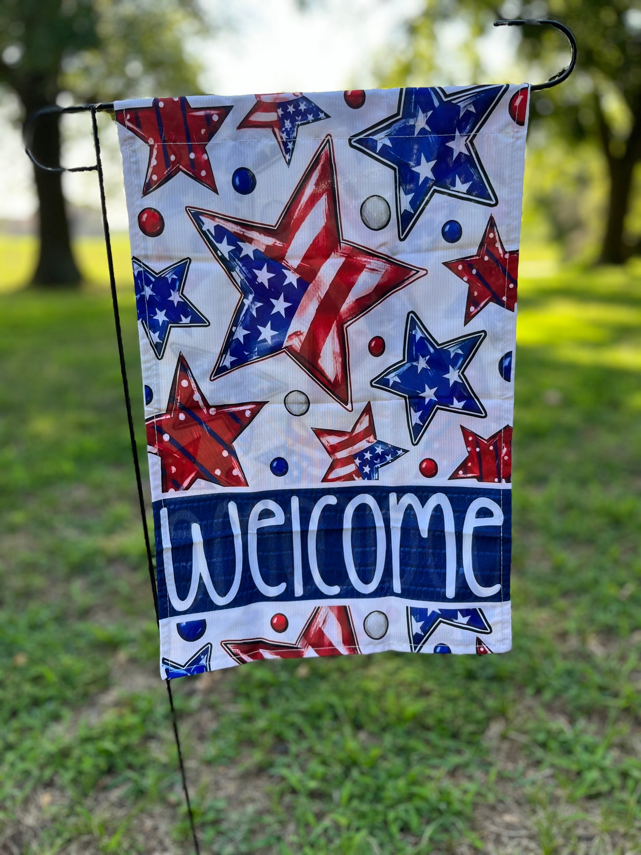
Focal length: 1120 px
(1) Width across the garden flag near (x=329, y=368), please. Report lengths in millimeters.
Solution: 292 mm
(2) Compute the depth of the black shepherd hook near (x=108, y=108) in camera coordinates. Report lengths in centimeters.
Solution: 85.6 cm
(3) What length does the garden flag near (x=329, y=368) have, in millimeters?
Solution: 445 mm
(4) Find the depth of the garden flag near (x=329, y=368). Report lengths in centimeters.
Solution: 89.7 cm
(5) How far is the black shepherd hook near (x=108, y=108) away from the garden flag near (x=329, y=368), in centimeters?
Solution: 26.2 cm
